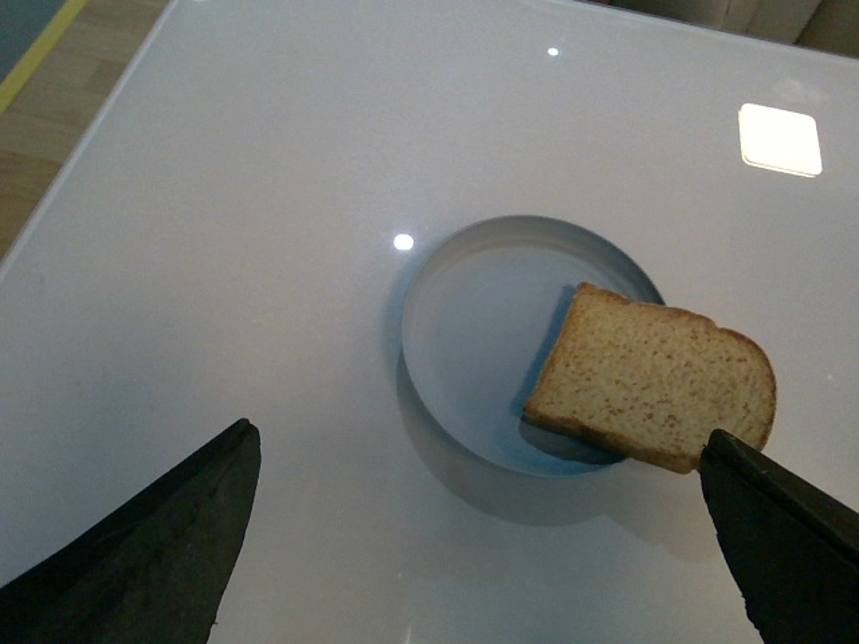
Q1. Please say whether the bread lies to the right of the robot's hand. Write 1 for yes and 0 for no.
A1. 1

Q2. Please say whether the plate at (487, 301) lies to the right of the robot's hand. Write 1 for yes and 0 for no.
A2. 1

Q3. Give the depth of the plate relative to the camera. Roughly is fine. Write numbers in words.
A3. Sixteen inches.

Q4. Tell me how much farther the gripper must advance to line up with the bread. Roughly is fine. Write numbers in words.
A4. Eight inches.

